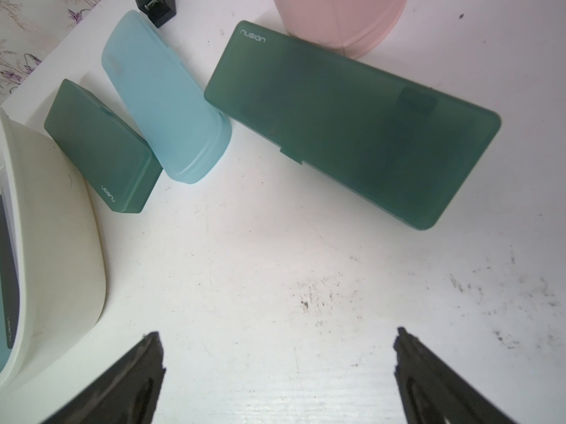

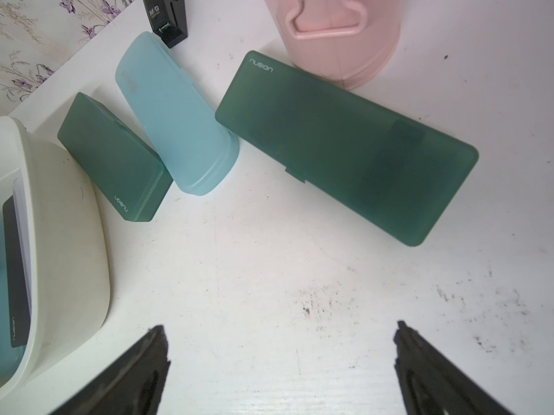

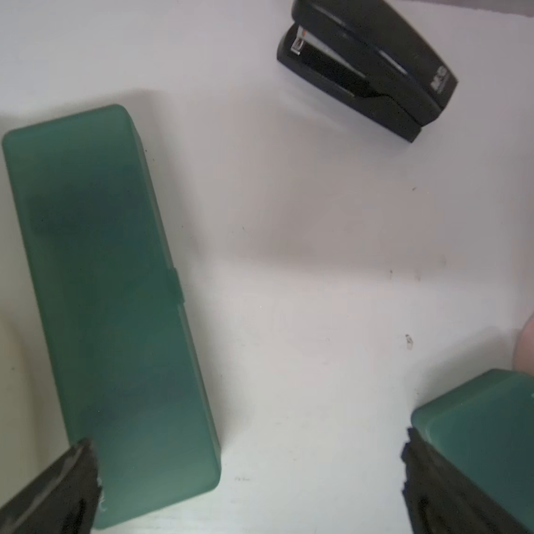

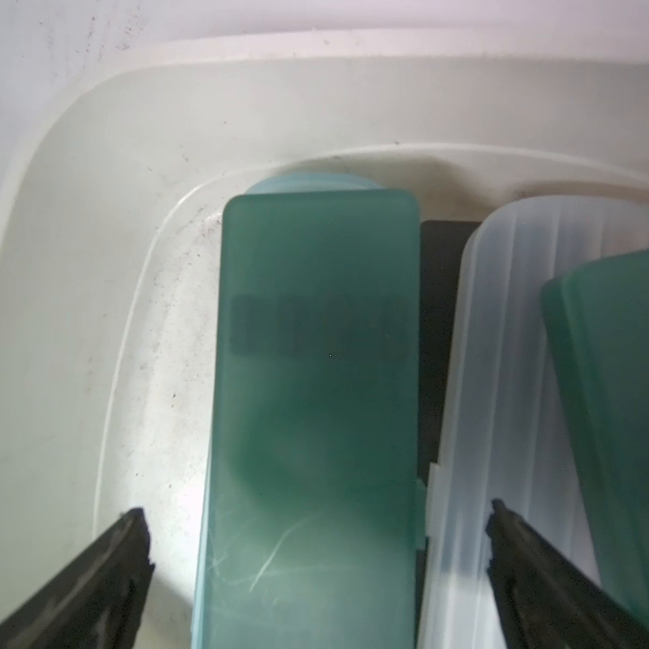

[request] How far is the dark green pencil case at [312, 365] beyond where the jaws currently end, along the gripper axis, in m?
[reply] 0.04
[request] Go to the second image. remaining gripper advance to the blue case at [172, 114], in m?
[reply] 0.20
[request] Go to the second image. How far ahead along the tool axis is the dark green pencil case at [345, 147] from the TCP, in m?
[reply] 0.11
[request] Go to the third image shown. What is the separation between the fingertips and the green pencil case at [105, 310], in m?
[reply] 0.11
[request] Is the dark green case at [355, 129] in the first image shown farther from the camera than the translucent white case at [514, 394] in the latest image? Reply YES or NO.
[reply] YES
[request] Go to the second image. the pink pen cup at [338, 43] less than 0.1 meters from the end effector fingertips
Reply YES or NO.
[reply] NO
